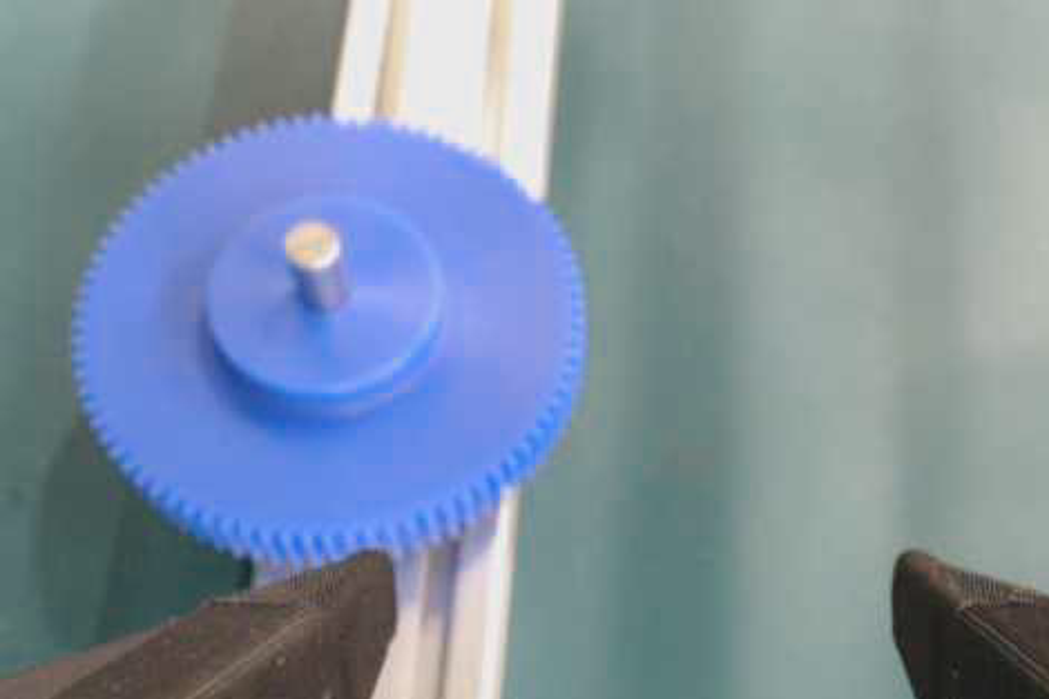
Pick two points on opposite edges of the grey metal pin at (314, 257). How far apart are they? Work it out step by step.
Physical span ≈ 2.0 cm
Edges: (309, 219), (321, 310)
Span in the image = √((321 - 309)² + (310 - 219)²) = 92 px
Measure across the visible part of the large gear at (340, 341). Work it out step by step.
Physical span ≈ 11.9 cm
Edges: (74, 341), (583, 341)
Span in the image = 583 - 74 = 509 px
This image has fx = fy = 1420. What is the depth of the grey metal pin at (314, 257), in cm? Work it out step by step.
Distance = focal length × physical span / span in the image = 1420 × 2.0 / 92 = 30.9 cm
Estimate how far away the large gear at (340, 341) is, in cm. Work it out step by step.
Distance = focal length × physical span / span in the image = 1420 × 11.9 / 509 = 33.2 cm
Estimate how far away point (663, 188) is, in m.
0.443
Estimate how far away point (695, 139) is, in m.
0.449
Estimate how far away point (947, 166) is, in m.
0.449
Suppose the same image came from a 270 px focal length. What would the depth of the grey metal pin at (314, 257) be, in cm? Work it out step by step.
Distance = focal length × physical span / span in the image = 270 × 2.0 / 92 = 5.9 cm
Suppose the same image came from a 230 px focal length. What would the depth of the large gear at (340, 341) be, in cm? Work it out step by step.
Distance = focal length × physical span / span in the image = 230 × 11.9 / 509 = 5.4 cm
